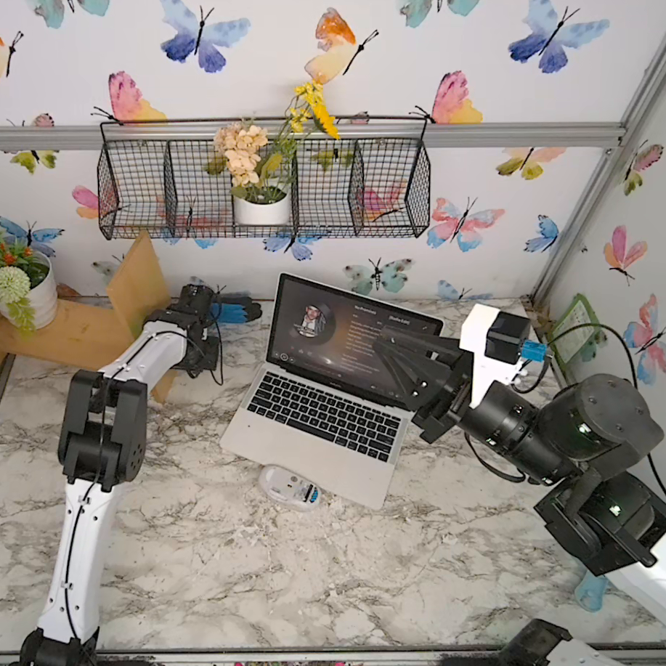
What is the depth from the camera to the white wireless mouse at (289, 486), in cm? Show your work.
Edge pixels: (259, 474), (319, 498)
Actual span ≈ 10.8 cm
Span in pixels = √((319 - 259)² + (498 - 474)²) = 65 px
Focal length ≈ 550 px
Depth = focal length · actual span / span in pixels = 550 · 10.8 / 65 = 91.4 cm
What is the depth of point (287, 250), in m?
1.17
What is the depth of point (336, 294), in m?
0.98
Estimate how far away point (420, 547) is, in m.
0.88
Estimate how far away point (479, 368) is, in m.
0.46
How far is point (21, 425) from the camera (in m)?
1.03
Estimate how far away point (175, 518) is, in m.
0.92
